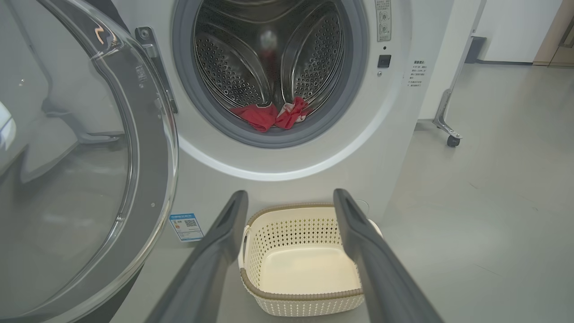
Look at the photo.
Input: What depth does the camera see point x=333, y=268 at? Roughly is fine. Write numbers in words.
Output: five hundred seventy millimetres
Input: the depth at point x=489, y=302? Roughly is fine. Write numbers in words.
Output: five hundred eighty millimetres
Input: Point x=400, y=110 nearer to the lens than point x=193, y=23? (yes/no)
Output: no
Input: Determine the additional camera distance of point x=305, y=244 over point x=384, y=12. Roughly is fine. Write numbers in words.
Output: two hundred sixty-six millimetres
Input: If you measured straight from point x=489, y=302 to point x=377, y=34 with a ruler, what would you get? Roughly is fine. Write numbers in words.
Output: seven hundred fifty-six millimetres
